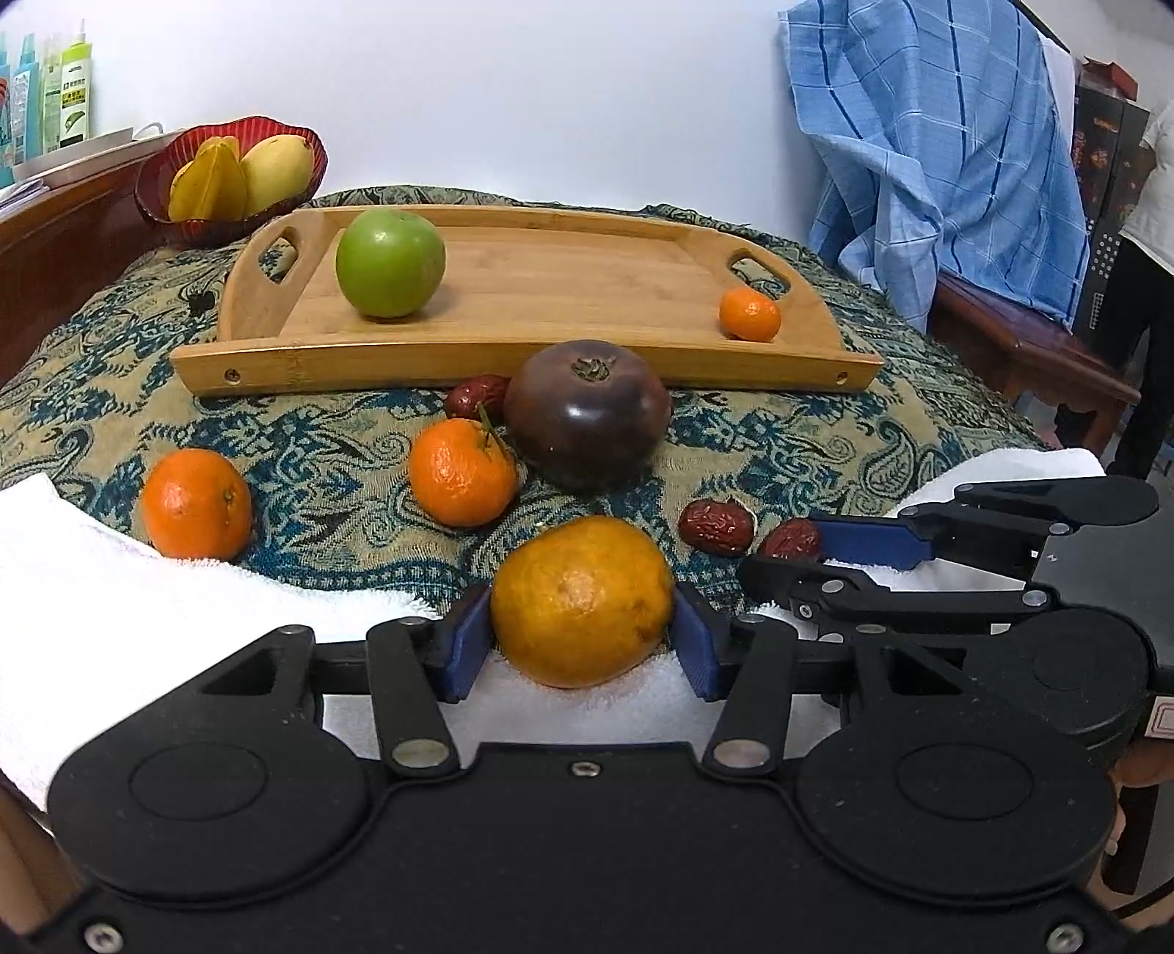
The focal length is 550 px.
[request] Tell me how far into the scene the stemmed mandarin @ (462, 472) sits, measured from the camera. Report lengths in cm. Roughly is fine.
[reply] 18
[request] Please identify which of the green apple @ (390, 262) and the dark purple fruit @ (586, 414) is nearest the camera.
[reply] dark purple fruit
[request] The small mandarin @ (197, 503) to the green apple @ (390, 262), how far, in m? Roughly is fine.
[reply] 0.16
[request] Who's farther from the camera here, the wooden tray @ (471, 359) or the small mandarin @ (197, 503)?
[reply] wooden tray
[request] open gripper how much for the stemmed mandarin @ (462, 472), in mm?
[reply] 38
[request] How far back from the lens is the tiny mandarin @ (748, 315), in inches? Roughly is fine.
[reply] 12
